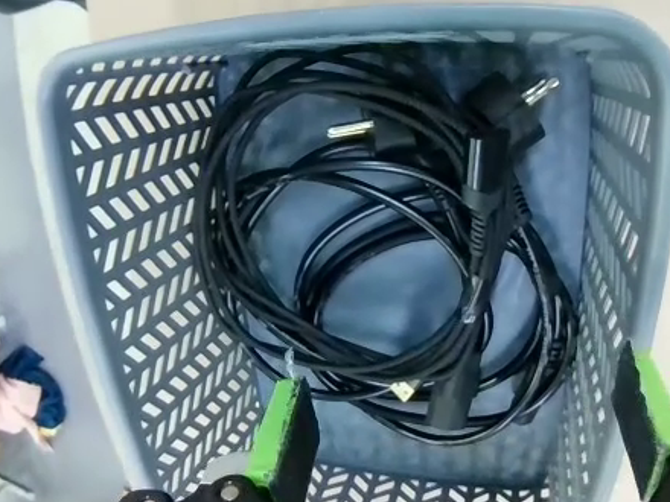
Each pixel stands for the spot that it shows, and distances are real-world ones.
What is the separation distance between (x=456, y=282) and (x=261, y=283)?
4.21 inches

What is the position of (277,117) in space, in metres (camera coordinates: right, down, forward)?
(-0.031, -0.072, 0.292)

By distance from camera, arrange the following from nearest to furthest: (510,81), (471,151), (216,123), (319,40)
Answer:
(319,40) → (471,151) → (510,81) → (216,123)

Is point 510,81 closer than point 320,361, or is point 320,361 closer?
point 510,81

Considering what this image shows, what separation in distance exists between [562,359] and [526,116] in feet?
0.423

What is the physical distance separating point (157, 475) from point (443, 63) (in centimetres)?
26.1

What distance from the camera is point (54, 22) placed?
1358 mm

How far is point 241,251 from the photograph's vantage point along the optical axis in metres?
0.297

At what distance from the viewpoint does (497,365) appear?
308 mm

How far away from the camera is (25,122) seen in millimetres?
1541

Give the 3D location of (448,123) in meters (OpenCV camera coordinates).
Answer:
(0.048, -0.054, 0.226)

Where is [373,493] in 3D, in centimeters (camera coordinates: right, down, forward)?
(2.6, 16.6, 35.2)

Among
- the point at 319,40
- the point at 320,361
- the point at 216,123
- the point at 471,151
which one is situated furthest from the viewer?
the point at 320,361

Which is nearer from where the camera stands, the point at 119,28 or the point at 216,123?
the point at 216,123

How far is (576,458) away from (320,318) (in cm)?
16.5

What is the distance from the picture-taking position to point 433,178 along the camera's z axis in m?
0.245

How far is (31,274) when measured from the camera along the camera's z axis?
180.4cm

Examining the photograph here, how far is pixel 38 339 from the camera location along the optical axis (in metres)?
1.942

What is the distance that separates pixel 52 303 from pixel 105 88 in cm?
186.8

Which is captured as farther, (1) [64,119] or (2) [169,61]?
(2) [169,61]

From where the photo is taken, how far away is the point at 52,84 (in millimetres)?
188

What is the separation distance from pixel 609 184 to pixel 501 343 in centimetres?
13.0

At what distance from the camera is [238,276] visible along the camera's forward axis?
300 millimetres
